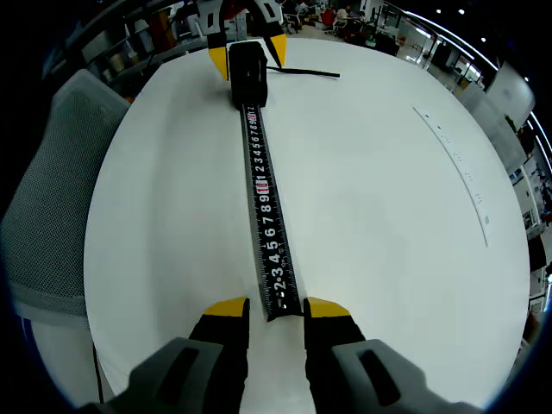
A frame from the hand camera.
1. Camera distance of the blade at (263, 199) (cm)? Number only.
14.9
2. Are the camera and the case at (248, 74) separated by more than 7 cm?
Yes
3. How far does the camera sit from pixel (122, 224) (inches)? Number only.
5.7
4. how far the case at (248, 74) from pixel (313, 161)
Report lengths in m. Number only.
0.128
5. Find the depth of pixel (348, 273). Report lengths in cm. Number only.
13.4
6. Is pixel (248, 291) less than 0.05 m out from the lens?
No
